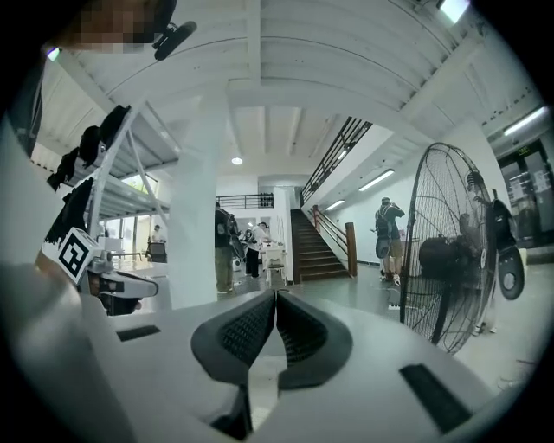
distance from camera to the point at (263,189)?

Approximately 7.40 m

quick q: the point at (205,239) farther from cam than the point at (316,198)?

Nope

Tell me the distance from the camera to the point at (295,119).

Approximately 4.68 m

I'm trying to tell which is farther from the camera, the point at (222,170) or the point at (196,152).

The point at (222,170)

Estimate, in the real 3D scene, the distance from the point at (205,239) to the point at (352,245).

Approximately 3.03 m

Need depth of the point at (352,245) from the camera.

Approximately 2.76 m

How far from the point at (196,152) is the point at (316,198)?

Approximately 4.58 m

Distance of the point at (295,119) relative to the point at (222,170)?

Approximately 4.50 m

